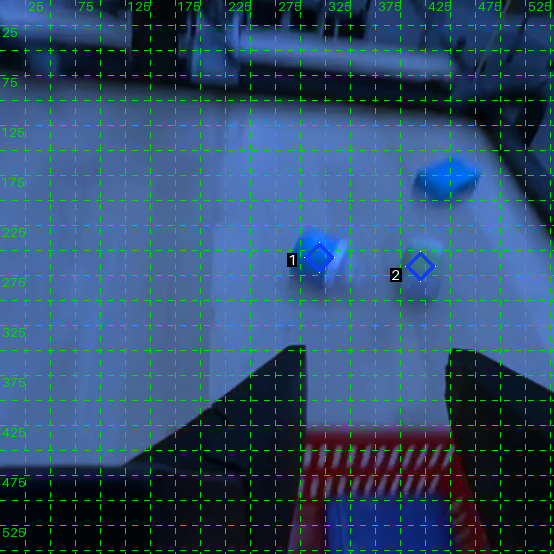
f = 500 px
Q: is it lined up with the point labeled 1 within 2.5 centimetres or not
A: No.
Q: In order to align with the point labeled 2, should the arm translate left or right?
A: Right.
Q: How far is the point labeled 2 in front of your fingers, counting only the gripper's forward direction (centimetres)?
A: About 23.9 centimetres.
